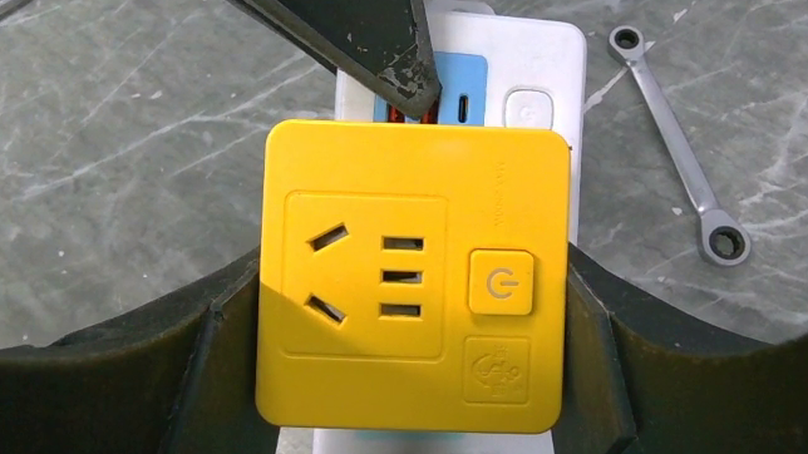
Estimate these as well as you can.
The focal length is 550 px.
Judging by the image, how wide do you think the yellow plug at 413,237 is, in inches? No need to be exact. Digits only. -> 2
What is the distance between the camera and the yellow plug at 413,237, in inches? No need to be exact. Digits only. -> 4
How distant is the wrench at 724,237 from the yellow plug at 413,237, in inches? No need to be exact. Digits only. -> 8
